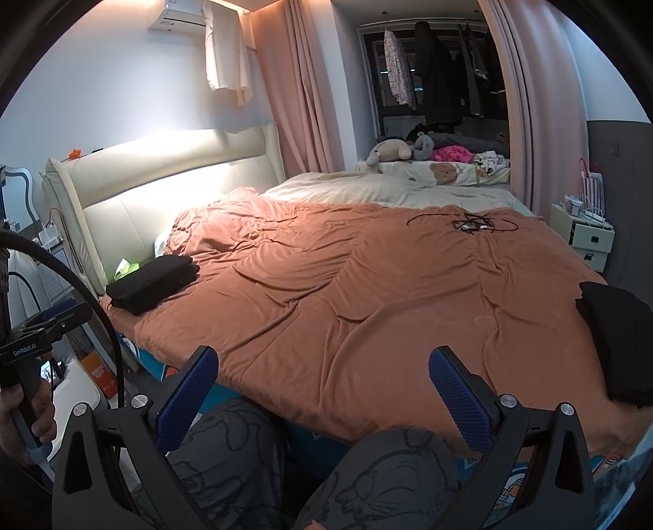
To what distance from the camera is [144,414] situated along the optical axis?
2.43 inches

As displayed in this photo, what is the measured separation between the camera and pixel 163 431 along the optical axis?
62mm

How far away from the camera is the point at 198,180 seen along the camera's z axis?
115.5 centimetres

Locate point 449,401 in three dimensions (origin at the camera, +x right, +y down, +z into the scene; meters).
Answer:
(0.055, 0.053, 0.091)

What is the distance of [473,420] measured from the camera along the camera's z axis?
0.071 metres

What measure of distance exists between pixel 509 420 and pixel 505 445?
0.012 meters

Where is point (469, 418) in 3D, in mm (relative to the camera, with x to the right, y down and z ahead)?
(56, 52, 74)

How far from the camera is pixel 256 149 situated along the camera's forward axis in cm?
153.3

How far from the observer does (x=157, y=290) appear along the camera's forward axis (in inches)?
20.37

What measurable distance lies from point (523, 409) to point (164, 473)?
11.0 cm

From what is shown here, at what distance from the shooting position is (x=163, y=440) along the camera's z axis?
0.061 metres

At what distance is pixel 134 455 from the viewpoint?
43 millimetres

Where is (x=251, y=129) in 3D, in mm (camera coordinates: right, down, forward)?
(-464, -1007, 1459)

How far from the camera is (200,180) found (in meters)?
1.164
